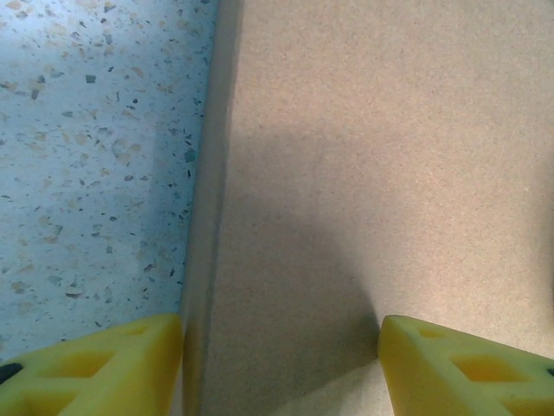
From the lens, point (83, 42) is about 0.106 meters away.
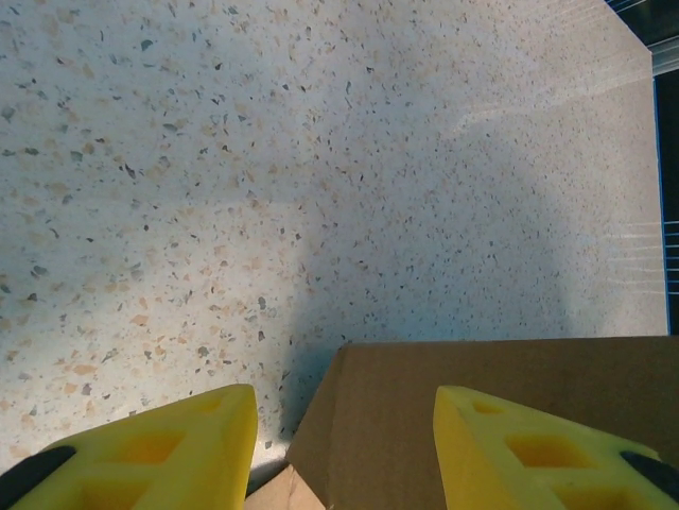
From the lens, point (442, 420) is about 0.087 meters away.
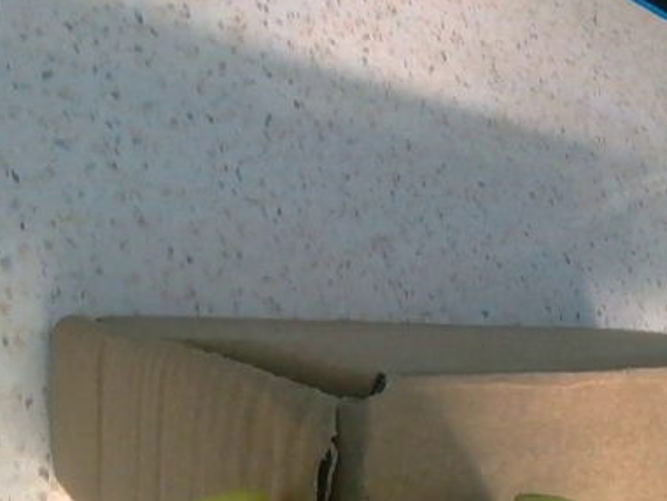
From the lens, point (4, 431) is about 0.211 meters away.
